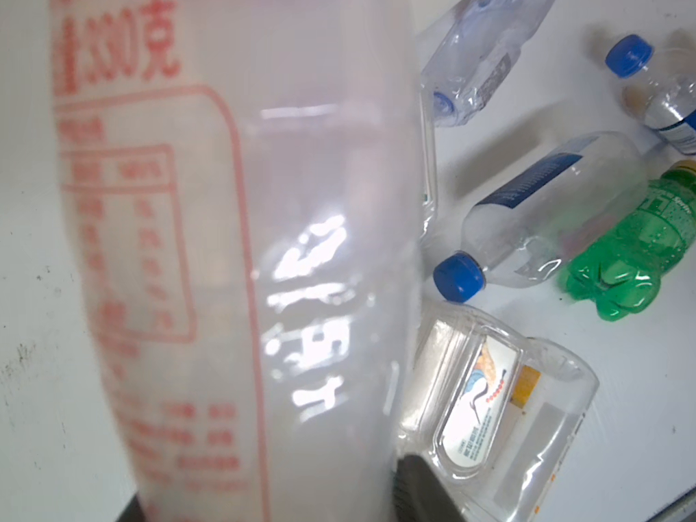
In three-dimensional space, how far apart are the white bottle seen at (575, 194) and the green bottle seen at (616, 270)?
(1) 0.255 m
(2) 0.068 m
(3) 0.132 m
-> 2
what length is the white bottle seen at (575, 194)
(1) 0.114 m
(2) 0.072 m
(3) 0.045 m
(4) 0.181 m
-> 4
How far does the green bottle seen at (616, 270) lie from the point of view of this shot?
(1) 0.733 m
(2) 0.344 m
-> 2
